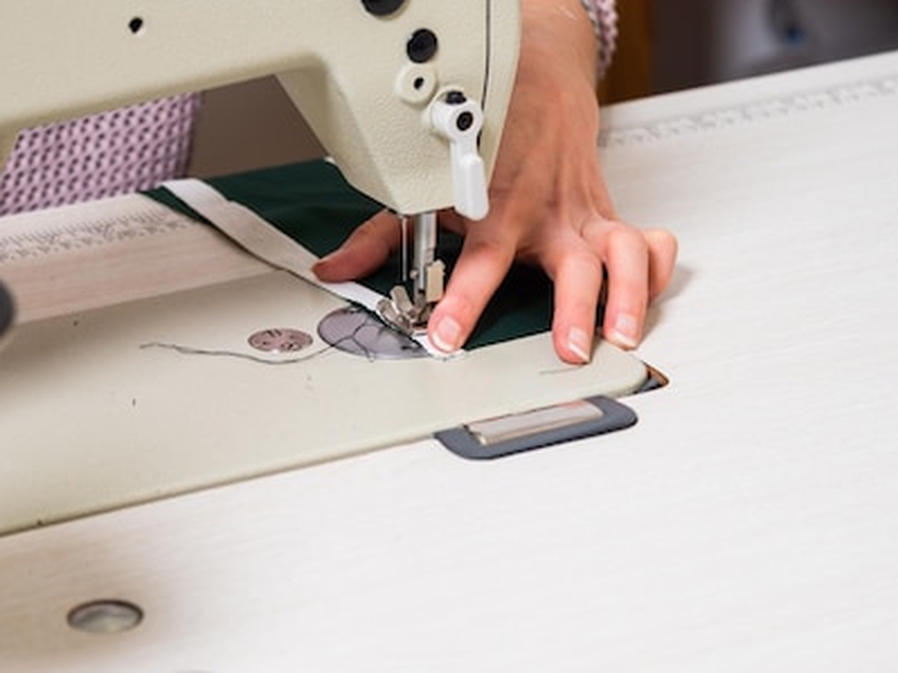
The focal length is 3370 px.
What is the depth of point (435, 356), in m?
1.254
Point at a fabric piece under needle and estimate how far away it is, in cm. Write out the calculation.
Pixel: (345, 210)
Edges: (160, 187), (552, 318)
Size in pixels = √((552 - 160)² + (318 - 187)²) = 413 px
Physical size ≈ 17.0 cm
Distance = focal length × physical size / size in pixels = 3370 × 17.0 / 413 = 138.7 cm
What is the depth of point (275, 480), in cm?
117.2
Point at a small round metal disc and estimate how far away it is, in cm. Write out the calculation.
Pixel: (367, 336)
Edges: (320, 320), (428, 354)
Size in pixels = √((428 - 320)² + (354 - 320)²) = 113 px
Physical size ≈ 4.3 cm
Distance = focal length × physical size / size in pixels = 3370 × 4.3 / 113 = 128.2 cm
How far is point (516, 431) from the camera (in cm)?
120.0
